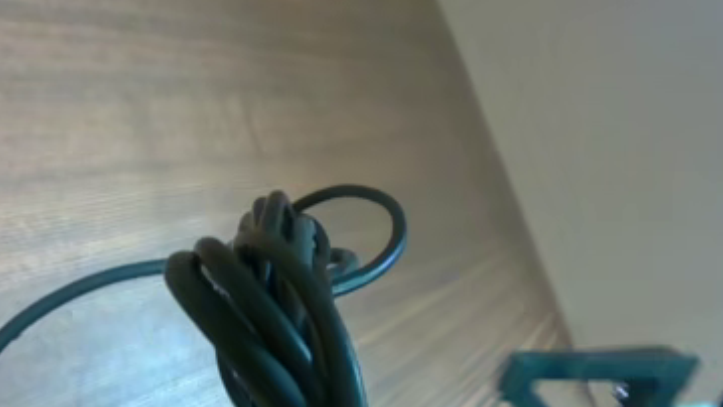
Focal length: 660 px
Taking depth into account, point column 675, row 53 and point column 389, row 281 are 45.8 centimetres apart.
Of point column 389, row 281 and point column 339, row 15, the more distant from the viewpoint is point column 339, row 15.
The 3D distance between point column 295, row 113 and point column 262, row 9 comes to 9.9 centimetres.
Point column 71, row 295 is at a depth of 34.8 centimetres.
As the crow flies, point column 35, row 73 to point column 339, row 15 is 37.0 centimetres.
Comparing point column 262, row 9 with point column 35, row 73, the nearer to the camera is point column 35, row 73.
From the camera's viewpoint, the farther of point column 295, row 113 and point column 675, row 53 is point column 675, row 53.
